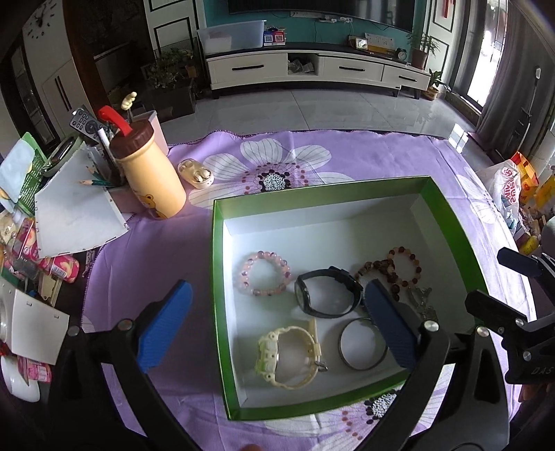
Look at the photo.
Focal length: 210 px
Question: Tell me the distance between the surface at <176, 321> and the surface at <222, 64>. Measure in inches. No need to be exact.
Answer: In the real scene, the surface at <176, 321> and the surface at <222, 64> are separated by 66 in, point to point.

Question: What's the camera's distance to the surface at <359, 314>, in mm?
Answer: From the lens, the surface at <359, 314> is about 207 mm away.

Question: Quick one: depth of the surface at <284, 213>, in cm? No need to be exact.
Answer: The camera is separated from the surface at <284, 213> by 25 cm.

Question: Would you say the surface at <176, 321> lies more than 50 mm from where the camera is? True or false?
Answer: True.

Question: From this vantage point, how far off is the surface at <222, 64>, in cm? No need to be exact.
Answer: From the viewpoint of this photo, the surface at <222, 64> is 122 cm away.

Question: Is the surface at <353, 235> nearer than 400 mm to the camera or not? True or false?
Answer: True.

